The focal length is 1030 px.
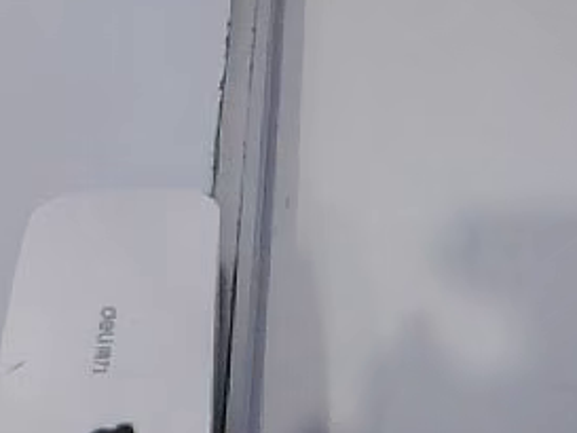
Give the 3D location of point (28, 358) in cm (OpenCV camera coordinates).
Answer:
(-7.5, 4.1, 31.0)

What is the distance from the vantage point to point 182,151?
40.7 centimetres

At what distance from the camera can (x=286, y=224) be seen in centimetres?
39.1

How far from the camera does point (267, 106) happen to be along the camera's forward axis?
428 mm

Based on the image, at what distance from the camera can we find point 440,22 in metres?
0.460

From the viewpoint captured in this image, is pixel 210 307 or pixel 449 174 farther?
pixel 449 174

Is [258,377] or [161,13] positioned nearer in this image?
[258,377]

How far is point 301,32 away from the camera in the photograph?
0.459 meters

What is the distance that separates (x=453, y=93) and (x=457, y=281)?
9.7 centimetres

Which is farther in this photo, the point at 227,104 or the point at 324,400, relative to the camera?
the point at 227,104

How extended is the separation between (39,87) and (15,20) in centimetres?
4.4

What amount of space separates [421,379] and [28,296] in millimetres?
129

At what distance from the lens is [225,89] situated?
427 millimetres

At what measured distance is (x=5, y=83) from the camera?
0.435 meters

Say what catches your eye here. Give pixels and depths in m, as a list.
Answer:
- eraser (110, 377): 0.303 m

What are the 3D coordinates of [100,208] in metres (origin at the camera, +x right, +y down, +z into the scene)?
(-0.061, -0.002, 0.353)

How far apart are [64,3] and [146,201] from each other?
149 mm

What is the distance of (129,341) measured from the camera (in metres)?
0.311
